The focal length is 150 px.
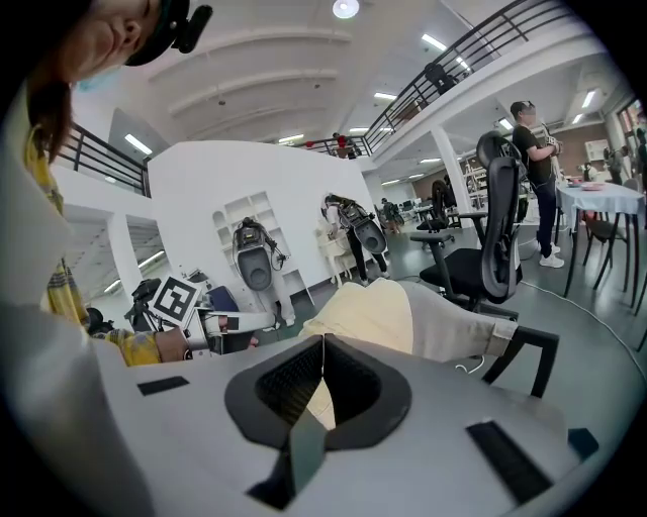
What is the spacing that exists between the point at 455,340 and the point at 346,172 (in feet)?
9.843

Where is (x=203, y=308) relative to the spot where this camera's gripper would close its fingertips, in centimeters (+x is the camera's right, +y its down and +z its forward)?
(-16.7, 1.8, 7.5)

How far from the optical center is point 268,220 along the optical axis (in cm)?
224.9

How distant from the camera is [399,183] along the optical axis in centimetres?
510.1

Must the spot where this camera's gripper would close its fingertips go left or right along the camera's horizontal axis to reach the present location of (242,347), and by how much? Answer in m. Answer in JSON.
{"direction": "left", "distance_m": 0.132}

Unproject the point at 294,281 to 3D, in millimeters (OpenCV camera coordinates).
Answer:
(-488, 360, 2451)

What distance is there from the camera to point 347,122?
4257 mm

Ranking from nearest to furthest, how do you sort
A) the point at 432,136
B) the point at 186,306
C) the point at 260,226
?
1. the point at 186,306
2. the point at 260,226
3. the point at 432,136

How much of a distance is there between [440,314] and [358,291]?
0.655 feet

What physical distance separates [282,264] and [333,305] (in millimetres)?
1758

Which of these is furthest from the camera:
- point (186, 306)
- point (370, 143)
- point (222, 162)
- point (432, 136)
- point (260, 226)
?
point (370, 143)

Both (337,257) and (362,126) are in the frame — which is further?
(362,126)

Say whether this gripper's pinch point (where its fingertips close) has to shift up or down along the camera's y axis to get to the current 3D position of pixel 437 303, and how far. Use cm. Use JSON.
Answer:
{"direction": "down", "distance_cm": 4.6}

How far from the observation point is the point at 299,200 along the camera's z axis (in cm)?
239.8

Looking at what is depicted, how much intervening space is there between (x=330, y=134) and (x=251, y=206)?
16.040 feet

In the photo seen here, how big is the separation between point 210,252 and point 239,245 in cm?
92.8

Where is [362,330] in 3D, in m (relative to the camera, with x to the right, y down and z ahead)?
(0.068, 0.129, 0.257)

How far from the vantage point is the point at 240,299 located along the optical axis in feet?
6.705

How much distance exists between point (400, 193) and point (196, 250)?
20.437ft

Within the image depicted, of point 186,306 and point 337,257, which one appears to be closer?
point 186,306

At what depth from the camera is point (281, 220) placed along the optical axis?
2325 millimetres

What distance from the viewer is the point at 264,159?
215.9cm

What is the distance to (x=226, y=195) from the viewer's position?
2010 mm

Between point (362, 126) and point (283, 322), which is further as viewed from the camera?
point (362, 126)

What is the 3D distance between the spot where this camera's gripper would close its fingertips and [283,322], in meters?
2.104

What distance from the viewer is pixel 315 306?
2.135 metres

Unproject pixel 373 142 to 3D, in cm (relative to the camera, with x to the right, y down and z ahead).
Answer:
(157.5, -375.7, 410.7)
